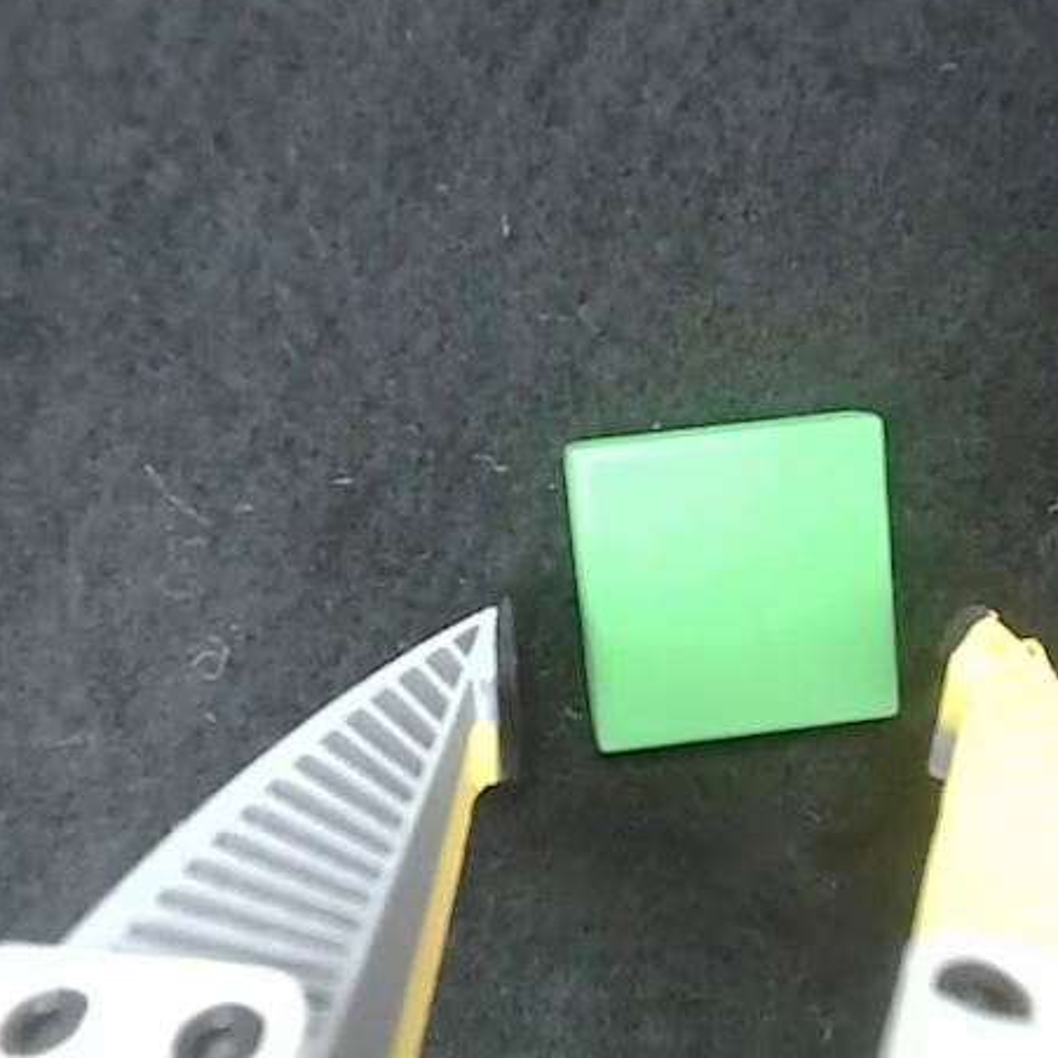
Based on the photo, is the green square too wide to grip with fingers that open to 2 centimetres?

Yes

Tell me which way the green square should move sideways to be centred in the frame.

Left

